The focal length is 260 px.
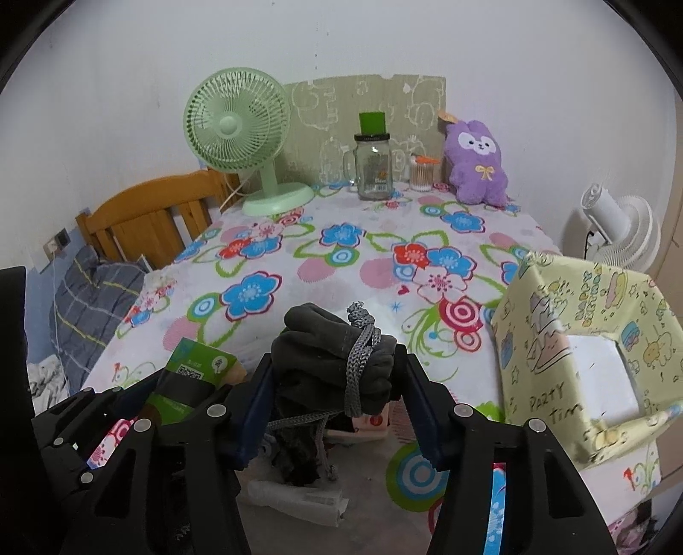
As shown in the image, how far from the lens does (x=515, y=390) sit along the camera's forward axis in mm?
151

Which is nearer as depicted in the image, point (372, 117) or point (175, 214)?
point (372, 117)

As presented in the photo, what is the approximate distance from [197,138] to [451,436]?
56.3 cm

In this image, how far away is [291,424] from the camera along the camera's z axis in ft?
0.35

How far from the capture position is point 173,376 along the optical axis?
134mm

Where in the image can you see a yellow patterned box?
[585,349]

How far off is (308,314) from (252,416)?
0.169 ft

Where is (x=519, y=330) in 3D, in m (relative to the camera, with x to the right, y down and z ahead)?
(0.136, 0.029, 0.163)

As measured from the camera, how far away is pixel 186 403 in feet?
0.40

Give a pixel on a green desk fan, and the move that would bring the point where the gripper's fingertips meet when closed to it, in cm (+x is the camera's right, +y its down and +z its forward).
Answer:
[239,132], offset (-17.6, -31.7, 24.5)

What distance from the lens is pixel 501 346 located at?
199 mm

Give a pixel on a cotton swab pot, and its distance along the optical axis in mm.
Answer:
[422,173], 522 mm

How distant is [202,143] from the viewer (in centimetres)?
39.4

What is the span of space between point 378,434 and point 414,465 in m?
0.04

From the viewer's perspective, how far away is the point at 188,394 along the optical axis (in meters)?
0.13

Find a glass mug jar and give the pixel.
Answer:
[373,166]

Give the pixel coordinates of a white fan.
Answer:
[619, 231]

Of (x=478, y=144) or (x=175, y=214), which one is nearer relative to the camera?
(x=478, y=144)

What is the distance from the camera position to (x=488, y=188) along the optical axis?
1.474ft

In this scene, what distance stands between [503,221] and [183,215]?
876mm

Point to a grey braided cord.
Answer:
(359, 363)

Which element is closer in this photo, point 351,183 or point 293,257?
point 293,257

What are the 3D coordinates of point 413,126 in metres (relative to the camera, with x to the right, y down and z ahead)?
(0.178, -0.398, 0.523)
